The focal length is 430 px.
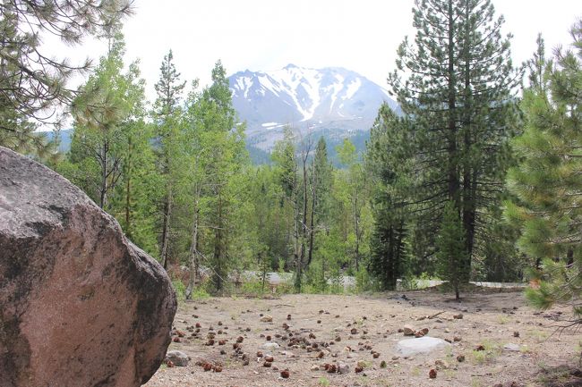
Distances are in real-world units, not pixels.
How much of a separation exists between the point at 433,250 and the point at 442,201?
206 cm

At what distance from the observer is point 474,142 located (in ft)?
55.1

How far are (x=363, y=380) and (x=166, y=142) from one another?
46.1 feet

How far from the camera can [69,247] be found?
3.10 metres

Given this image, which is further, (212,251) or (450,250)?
(212,251)

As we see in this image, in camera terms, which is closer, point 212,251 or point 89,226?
point 89,226

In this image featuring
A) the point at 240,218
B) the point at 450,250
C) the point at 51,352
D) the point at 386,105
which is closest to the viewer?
the point at 51,352

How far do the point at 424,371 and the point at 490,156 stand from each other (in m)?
12.1

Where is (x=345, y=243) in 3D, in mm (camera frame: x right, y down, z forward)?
(2987, 2765, 23812)

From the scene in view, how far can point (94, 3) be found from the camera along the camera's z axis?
6395 millimetres

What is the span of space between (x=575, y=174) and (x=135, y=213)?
14972mm

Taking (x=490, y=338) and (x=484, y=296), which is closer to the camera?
(x=490, y=338)

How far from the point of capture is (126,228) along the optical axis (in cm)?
1650

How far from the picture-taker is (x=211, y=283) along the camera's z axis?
2203 centimetres

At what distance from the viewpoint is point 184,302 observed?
45.5ft

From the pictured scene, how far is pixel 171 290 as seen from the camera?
4215 mm

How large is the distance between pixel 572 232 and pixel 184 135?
13.2 meters

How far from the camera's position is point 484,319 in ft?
32.1

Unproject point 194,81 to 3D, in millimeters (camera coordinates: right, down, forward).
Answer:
(-4483, -5213, 20109)

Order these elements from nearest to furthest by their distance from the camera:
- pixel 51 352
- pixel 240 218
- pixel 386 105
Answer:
pixel 51 352 → pixel 386 105 → pixel 240 218

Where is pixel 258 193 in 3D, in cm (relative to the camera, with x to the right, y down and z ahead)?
(-330, 0, 4359)

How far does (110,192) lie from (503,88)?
53.2 ft

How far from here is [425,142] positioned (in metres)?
17.0
